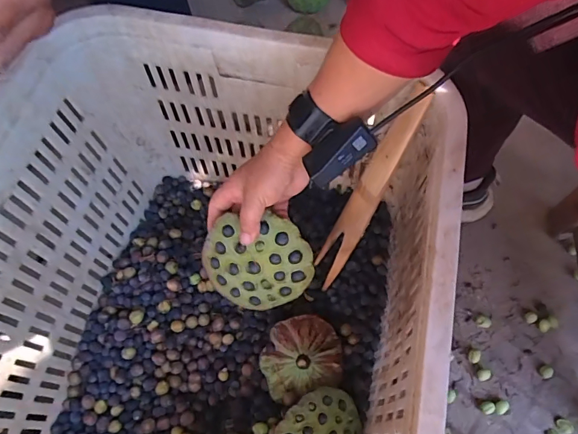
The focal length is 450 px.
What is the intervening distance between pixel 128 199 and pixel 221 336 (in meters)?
0.266

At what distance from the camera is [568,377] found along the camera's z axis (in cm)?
66.8

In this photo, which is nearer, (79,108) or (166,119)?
(79,108)

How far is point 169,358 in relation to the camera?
0.665 metres

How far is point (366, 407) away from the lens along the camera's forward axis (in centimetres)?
57.2

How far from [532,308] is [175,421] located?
0.598 m

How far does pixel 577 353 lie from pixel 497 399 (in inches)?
6.46

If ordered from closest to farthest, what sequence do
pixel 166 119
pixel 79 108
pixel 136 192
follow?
pixel 79 108, pixel 166 119, pixel 136 192

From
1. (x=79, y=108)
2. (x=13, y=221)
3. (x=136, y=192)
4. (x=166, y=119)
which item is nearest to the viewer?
(x=13, y=221)

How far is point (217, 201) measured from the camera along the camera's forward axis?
52.1cm

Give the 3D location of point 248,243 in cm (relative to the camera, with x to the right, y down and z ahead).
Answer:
(-4.4, 3.0, 49.5)

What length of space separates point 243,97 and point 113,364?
1.393 ft

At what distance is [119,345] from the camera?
657mm

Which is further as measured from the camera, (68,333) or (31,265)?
(68,333)

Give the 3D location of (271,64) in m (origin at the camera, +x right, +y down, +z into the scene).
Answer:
(-0.019, -0.179, 0.543)

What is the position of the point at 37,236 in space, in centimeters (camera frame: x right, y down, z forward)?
(-30.1, 2.5, 56.6)

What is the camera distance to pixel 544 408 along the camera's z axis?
64.9 cm

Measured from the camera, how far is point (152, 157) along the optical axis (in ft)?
2.434

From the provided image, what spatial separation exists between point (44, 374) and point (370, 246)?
0.481 metres

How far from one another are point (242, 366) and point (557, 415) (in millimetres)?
492

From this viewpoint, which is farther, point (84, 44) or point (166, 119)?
point (166, 119)

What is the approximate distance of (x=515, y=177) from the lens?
0.874m

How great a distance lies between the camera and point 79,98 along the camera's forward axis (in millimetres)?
594
